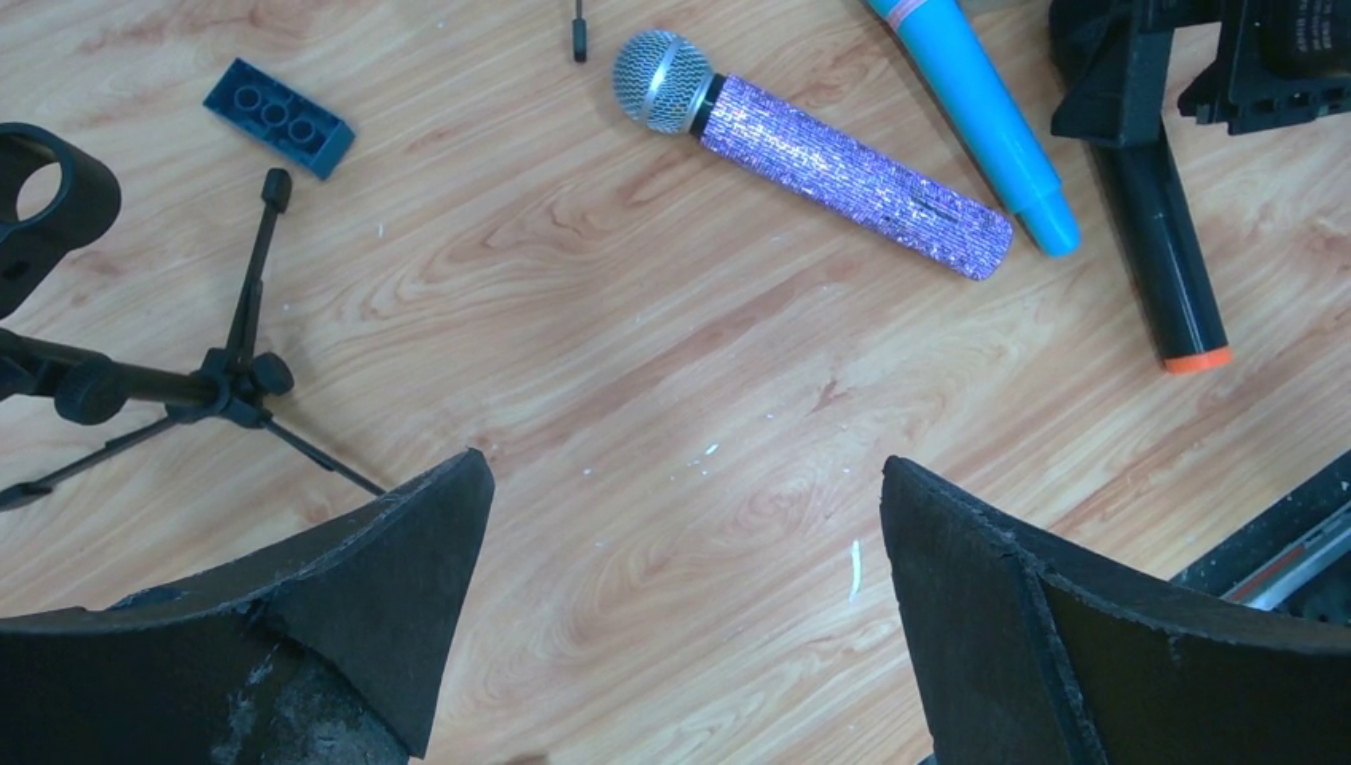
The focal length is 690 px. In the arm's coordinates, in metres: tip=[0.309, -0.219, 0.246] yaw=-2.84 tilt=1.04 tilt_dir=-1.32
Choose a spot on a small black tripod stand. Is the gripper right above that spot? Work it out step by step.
Small black tripod stand: at (62, 373)
Where the gripper would land: (645, 482)
Error right in the image ≈ -0.190 m
Error up in the image ≈ 0.029 m
Image right, in the arm's axes = (cos(yaw), sin(yaw)) = (cos(-2.84), sin(-2.84)) = (-0.955, -0.297)
Image up, in the arm's axes = (-sin(yaw), cos(yaw)) = (0.297, -0.955)
Move = error right * image right + error up * image up = -0.190 * (-0.955, -0.297) + 0.029 * (0.297, -0.955) = (0.190, 0.029) m
Target = tip + move = (0.309, -0.219) + (0.190, 0.029) = (0.499, -0.190) m
Length of the move = sqrt(0.190^2 + 0.029^2) = 0.192 m
Lined up (within 0.02 m)? 0.192 >= 0.02, so no
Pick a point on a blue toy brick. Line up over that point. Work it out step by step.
Blue toy brick: at (250, 99)
Where the gripper would land: (645, 482)
Error right in the image ≈ -0.216 m
Error up in the image ≈ 0.198 m
Image right, in the arm's axes = (cos(yaw), sin(yaw)) = (cos(-2.84), sin(-2.84)) = (-0.955, -0.297)
Image up, in the arm's axes = (-sin(yaw), cos(yaw)) = (0.297, -0.955)
Move = error right * image right + error up * image up = -0.216 * (-0.955, -0.297) + 0.198 * (0.297, -0.955) = (0.265, -0.125) m
Target = tip + move = (0.309, -0.219) + (0.265, -0.125) = (0.574, -0.344) m
Length of the move = sqrt(0.265^2 + (-0.125)^2) = 0.293 m
Lined up before the move (within 0.02 m)? 0.293 >= 0.02, so no
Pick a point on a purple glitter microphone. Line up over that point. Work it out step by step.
Purple glitter microphone: at (682, 99)
Where the gripper would land: (645, 482)
Error right in the image ≈ 0.014 m
Error up in the image ≈ 0.199 m
Image right, in the arm's axes = (cos(yaw), sin(yaw)) = (cos(-2.84), sin(-2.84)) = (-0.955, -0.297)
Image up, in the arm's axes = (-sin(yaw), cos(yaw)) = (0.297, -0.955)
Move = error right * image right + error up * image up = 0.014 * (-0.955, -0.297) + 0.199 * (0.297, -0.955) = (0.046, -0.194) m
Target = tip + move = (0.309, -0.219) + (0.046, -0.194) = (0.355, -0.413) m
Length of the move = sqrt(0.046^2 + (-0.194)^2) = 0.199 m
Lined up before the move (within 0.02 m)? 0.199 >= 0.02, so no
